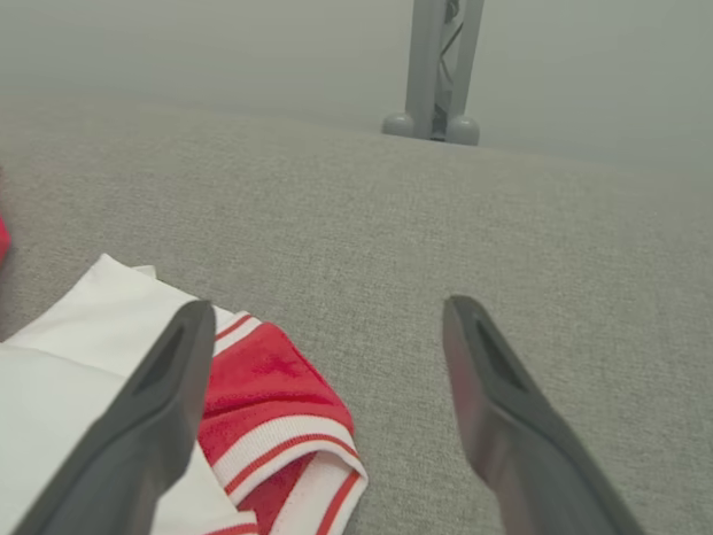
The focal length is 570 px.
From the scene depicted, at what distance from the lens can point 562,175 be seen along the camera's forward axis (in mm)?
373

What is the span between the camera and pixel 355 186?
340mm

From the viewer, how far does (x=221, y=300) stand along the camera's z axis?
257mm

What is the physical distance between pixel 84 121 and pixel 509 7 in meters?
0.433

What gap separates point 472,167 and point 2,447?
1.006ft

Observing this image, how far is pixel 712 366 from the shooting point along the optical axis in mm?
245

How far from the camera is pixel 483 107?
66.8 centimetres

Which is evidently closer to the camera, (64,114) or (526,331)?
(526,331)

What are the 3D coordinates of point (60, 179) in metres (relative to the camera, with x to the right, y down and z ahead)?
(-0.179, -0.053, 0.330)

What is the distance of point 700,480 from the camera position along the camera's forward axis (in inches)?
8.08

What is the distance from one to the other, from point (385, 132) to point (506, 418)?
641 mm

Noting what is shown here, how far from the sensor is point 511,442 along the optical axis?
7.7 centimetres

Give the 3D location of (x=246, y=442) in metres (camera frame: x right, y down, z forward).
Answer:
(-0.036, 0.058, 0.183)

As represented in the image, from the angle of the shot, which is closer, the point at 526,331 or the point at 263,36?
the point at 526,331

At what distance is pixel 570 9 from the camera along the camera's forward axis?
57.5 centimetres

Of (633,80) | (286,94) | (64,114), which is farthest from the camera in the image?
(286,94)

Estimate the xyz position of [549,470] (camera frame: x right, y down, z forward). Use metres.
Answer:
(0.024, 0.026, 0.072)

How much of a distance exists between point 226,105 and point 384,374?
573 millimetres

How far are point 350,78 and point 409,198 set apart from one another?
0.380 m

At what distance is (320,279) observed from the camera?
0.271m

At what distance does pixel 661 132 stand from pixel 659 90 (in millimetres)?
51

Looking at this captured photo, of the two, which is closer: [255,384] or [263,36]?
[255,384]

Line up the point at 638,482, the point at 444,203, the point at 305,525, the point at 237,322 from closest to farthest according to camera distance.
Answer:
the point at 305,525 < the point at 638,482 < the point at 237,322 < the point at 444,203
